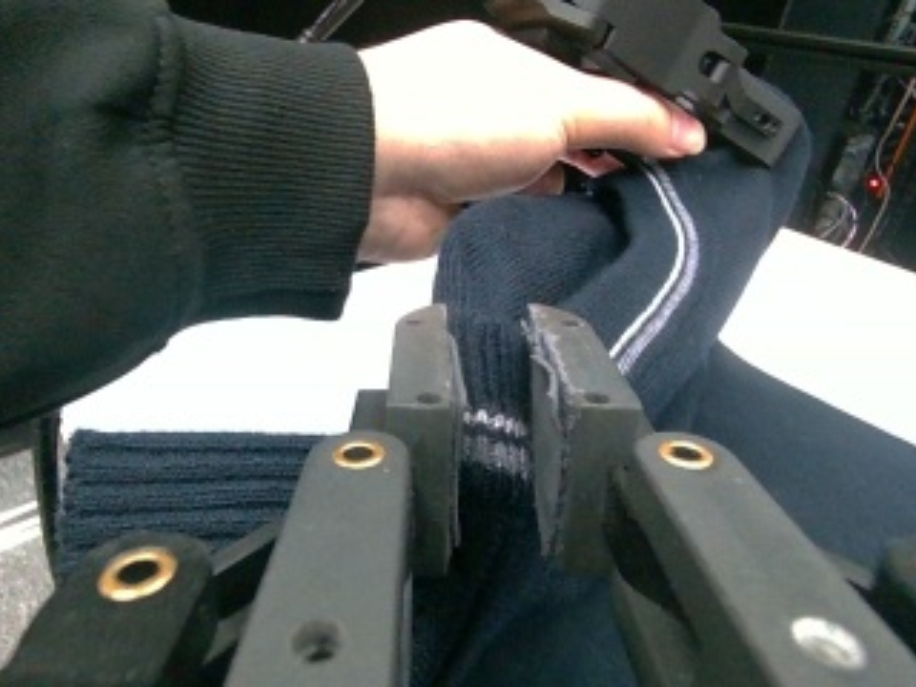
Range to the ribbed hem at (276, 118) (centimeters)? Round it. roughly 16 centimeters
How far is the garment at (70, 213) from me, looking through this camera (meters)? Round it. roughly 0.13 meters
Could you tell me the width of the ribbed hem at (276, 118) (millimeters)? roughly 50 millimeters
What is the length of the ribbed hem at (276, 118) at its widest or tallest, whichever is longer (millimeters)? roughly 75 millimeters
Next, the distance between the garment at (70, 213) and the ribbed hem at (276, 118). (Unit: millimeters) roughly 53 millimeters
